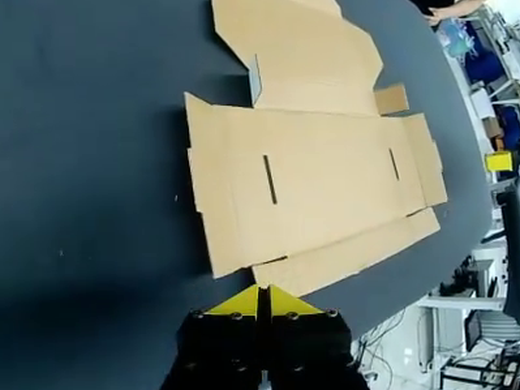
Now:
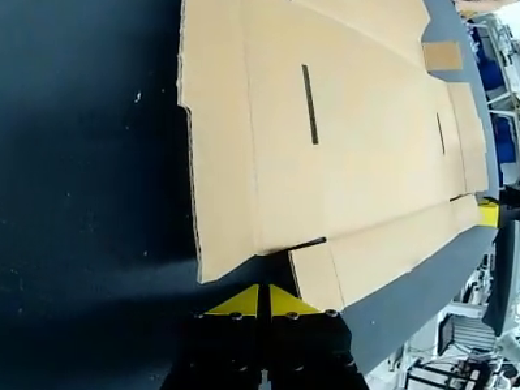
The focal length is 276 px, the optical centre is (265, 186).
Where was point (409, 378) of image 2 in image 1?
[444, 378]
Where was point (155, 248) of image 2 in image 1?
[195, 267]
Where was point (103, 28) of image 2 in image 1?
[151, 161]
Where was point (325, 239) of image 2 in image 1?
[286, 257]
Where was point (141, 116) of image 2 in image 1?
[181, 206]
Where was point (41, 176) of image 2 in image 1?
[137, 240]
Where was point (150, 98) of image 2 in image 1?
[183, 197]
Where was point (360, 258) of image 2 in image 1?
[313, 266]
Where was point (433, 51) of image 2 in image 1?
[383, 97]
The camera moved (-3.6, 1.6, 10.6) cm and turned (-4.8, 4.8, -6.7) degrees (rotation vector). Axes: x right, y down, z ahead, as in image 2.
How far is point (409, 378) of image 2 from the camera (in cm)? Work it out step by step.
In image 1: (444, 378)
Lens distortion: too large to triangulate
Depth ~ 154.9 cm
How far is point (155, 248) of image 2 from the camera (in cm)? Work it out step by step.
In image 1: (195, 267)
Lens distortion: too large to triangulate
Depth ~ 9.0 cm
